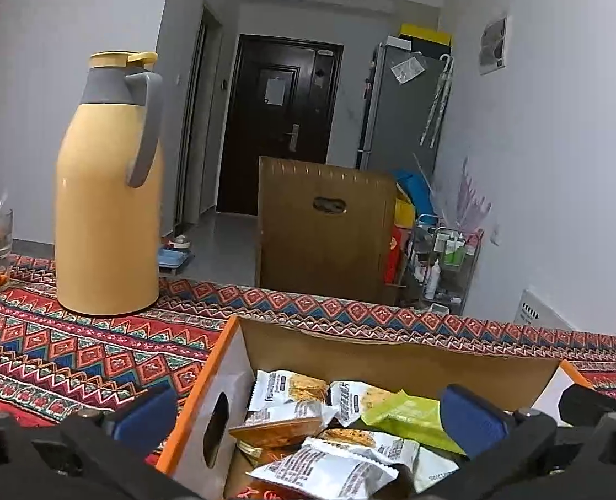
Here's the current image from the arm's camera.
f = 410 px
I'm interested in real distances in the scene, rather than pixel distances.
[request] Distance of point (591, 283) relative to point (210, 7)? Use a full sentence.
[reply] The distance separating point (210, 7) and point (591, 283) is roughly 347.1 centimeters.
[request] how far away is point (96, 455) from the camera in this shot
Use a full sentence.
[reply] The photo places point (96, 455) at a depth of 6.9 centimeters.
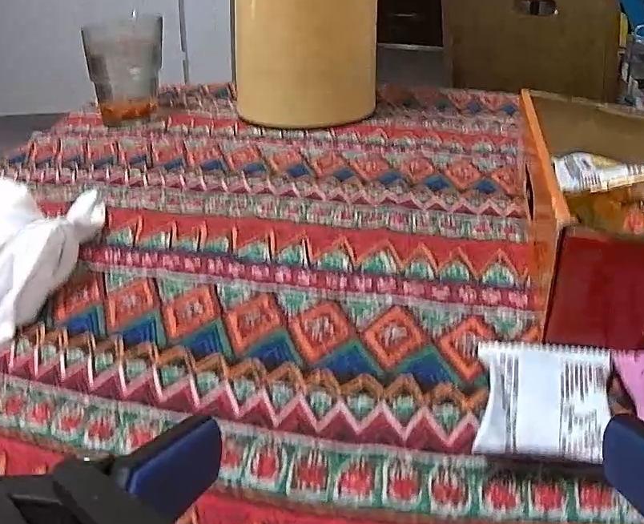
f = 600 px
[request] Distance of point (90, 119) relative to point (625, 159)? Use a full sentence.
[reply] The distance separating point (625, 159) and point (90, 119) is roughly 52.7 centimeters.
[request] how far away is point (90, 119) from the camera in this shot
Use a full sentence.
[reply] The photo places point (90, 119) at a depth of 60.6 centimeters.
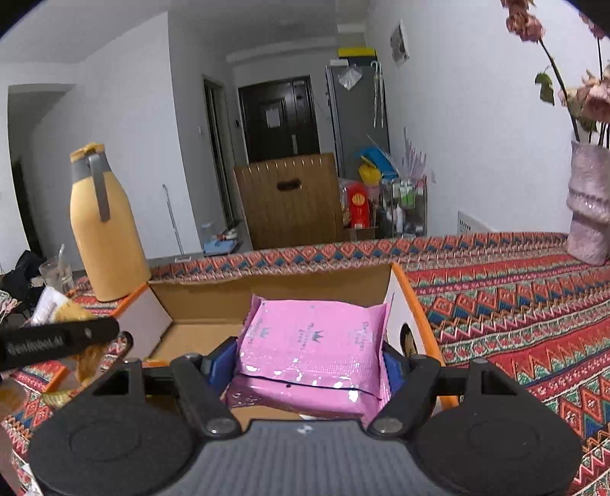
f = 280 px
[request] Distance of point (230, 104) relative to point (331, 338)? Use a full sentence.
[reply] The distance separating point (331, 338) and point (230, 104) is roughly 441.6 centimeters.
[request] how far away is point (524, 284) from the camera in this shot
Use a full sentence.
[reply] The photo places point (524, 284) at a depth of 33.8 centimeters.
